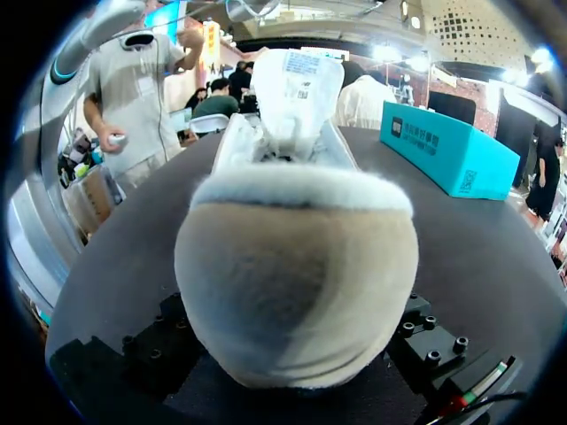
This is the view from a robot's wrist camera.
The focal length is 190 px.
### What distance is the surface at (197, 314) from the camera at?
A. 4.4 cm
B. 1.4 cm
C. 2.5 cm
A

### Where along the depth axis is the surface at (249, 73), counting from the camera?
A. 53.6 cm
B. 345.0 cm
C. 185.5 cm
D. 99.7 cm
C

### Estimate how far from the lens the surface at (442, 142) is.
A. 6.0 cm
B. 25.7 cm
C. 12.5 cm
B

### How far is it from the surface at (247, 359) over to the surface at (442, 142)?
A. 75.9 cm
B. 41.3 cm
B

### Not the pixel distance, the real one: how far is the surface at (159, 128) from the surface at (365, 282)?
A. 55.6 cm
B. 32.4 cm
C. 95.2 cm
C

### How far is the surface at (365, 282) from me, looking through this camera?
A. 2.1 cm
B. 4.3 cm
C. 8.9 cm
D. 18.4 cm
B

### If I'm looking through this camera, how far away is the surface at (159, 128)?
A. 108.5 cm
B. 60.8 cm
B

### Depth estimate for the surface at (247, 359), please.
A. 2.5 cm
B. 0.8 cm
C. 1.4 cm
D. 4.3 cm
D

